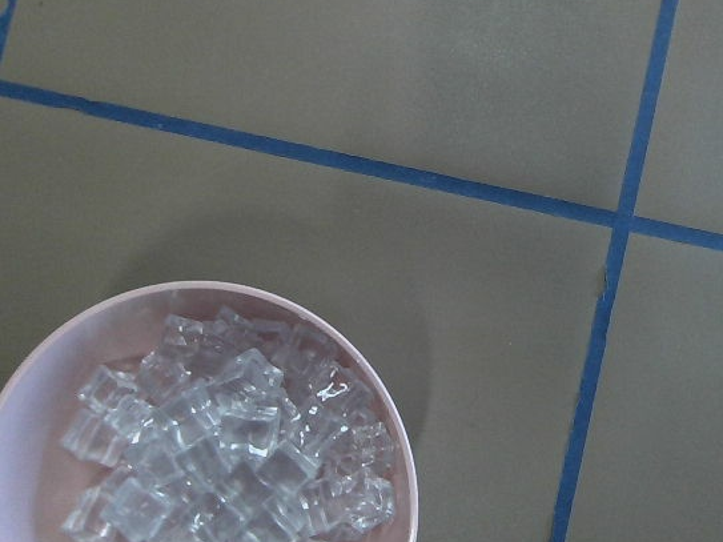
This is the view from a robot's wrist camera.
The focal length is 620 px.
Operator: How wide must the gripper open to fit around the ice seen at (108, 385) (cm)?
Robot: 1.9 centimetres.
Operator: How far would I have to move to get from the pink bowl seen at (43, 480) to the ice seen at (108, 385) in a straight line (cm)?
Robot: 5.6 centimetres.
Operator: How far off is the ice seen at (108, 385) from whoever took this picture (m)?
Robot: 0.322 metres.
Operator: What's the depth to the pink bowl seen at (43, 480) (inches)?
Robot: 12.3 inches.
